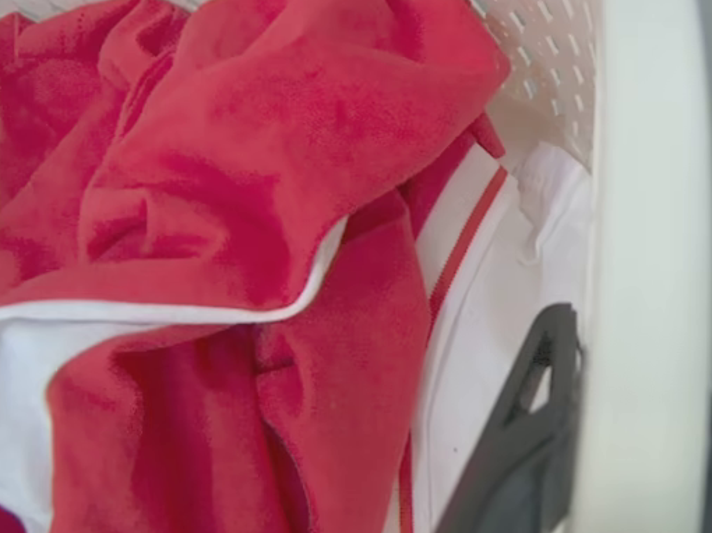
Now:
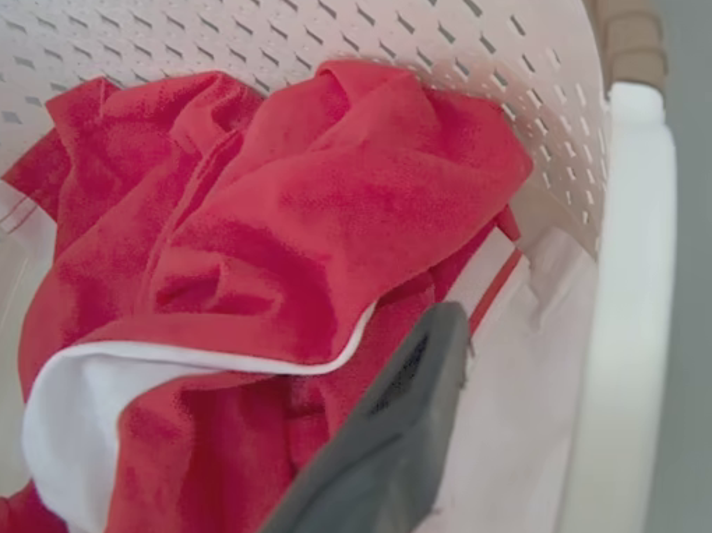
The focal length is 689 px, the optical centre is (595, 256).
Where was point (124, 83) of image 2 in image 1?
[41, 15]
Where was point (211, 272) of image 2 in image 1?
[138, 212]
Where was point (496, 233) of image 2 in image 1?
[475, 149]
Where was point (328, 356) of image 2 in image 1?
[287, 298]
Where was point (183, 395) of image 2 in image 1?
[119, 357]
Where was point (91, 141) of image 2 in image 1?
[15, 87]
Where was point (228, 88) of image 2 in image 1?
[155, 9]
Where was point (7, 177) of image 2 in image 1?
out of view
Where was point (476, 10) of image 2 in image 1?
out of view
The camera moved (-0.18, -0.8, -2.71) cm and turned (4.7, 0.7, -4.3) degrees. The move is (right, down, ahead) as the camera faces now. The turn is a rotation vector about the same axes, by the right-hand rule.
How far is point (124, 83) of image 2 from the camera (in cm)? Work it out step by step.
In image 1: (41, 15)
Lens distortion: too large to triangulate
Depth ≈ 21.9 cm
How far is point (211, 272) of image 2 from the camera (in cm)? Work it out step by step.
In image 1: (138, 212)
Lens distortion: small
With the camera's turn undone = (138, 212) rotated by (-4.7, -0.7, 4.3) degrees = (130, 234)
Parallax in x = 130 − 211 = -81 px
Pixels from centre = 130 − 595 = -465 px
Depth = (focal length × move right − pixels from centre × move ahead) ÷ parallax = (689 × (-0.18) − (-465) × (-2.71)) ÷ (-81) = (-124.02 − 1260.15) ÷ (-81) = -1384.17 ÷ (-81) = 17.1 cm
